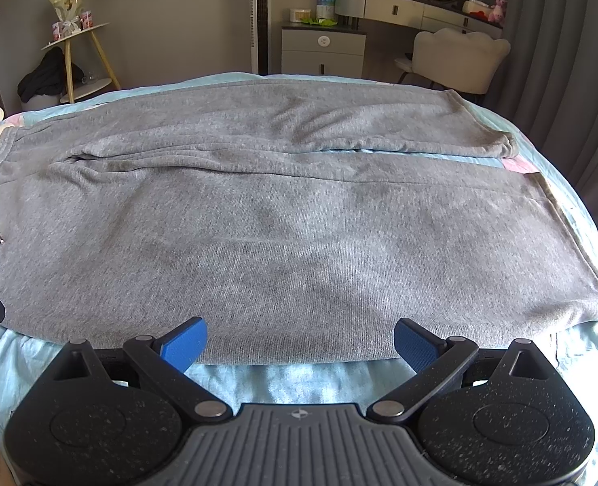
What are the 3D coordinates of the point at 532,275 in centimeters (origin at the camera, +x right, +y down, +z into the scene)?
(21.6, 2.9, 21.6)

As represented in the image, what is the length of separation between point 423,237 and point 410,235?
0.041 feet

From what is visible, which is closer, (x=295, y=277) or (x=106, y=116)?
(x=295, y=277)

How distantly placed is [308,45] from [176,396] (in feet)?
4.883

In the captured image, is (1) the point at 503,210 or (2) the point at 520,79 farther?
(2) the point at 520,79

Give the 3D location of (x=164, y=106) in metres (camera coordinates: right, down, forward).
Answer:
(-0.221, -0.225, 0.425)

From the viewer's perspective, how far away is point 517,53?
3.226ft

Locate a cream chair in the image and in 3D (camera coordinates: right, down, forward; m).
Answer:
(457,61), at (0.691, -0.800, 1.007)

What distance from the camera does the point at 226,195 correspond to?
0.274 m

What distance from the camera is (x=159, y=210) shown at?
0.263 meters

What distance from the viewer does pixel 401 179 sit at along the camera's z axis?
0.301m

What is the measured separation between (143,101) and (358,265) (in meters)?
0.471

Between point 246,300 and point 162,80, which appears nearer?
point 246,300

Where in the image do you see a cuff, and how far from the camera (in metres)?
[502,146], 0.353 metres

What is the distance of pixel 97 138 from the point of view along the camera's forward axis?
0.365m

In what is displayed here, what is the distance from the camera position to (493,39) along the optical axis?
33.81 inches

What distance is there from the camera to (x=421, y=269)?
0.222m

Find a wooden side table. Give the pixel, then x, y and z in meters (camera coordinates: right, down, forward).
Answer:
(68,73), at (-1.351, -1.009, 1.169)

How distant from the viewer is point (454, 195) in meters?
0.285

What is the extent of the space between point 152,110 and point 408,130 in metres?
0.398
